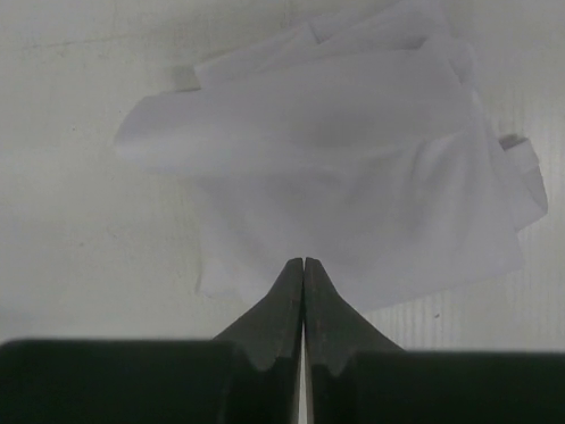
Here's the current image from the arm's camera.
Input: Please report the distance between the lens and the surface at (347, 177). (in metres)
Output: 0.245 metres
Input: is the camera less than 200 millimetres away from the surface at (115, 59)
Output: No
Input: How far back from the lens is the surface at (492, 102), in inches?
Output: 9.6 inches
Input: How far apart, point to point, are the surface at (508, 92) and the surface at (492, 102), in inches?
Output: 0.4 inches
